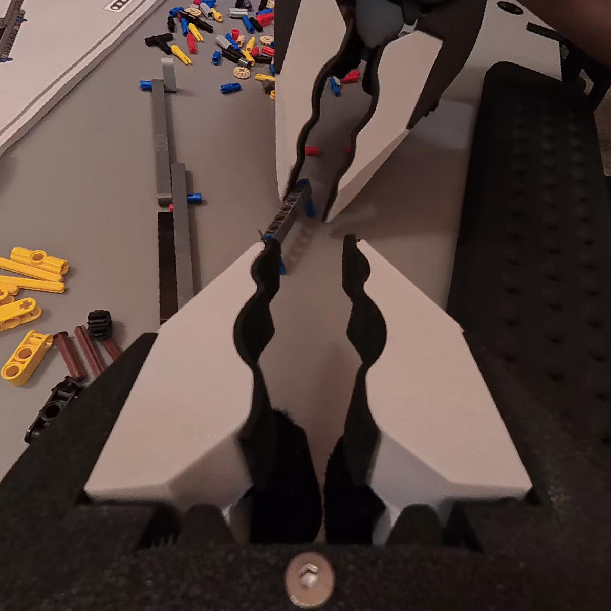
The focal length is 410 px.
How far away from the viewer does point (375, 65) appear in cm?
19.4

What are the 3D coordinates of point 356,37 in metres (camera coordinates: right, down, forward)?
(0.028, -0.146, 0.219)

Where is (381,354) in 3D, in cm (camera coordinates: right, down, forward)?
(1.7, 1.0, 8.9)

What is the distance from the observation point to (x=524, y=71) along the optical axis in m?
0.365

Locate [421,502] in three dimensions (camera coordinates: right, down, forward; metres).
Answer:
(0.019, 0.031, 0.066)

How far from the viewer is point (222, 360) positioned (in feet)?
0.289

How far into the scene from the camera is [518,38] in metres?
0.454

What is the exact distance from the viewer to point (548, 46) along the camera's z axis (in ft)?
1.492

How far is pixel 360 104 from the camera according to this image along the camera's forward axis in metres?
0.328

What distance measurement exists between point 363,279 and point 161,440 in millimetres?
68

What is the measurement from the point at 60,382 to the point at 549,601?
183 millimetres

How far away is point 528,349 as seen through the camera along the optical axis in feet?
0.653

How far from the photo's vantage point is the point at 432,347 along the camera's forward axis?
91 millimetres

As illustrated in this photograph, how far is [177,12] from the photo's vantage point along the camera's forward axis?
34.8 centimetres
